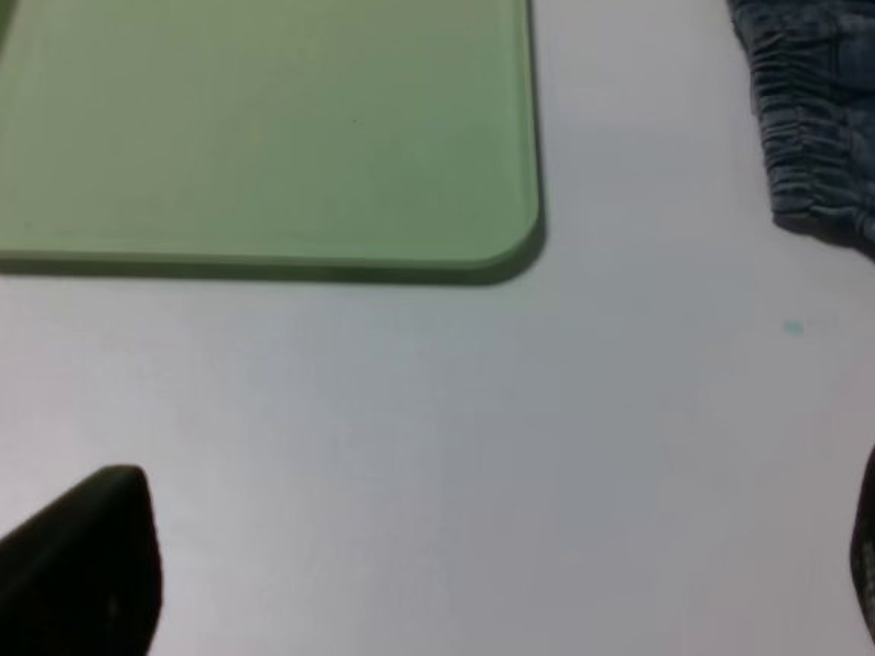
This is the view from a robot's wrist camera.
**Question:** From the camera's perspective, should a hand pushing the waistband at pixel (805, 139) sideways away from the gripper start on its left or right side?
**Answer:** left

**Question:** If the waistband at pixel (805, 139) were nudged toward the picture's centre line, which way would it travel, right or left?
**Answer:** left

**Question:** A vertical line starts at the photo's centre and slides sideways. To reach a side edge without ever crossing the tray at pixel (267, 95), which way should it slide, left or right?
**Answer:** right

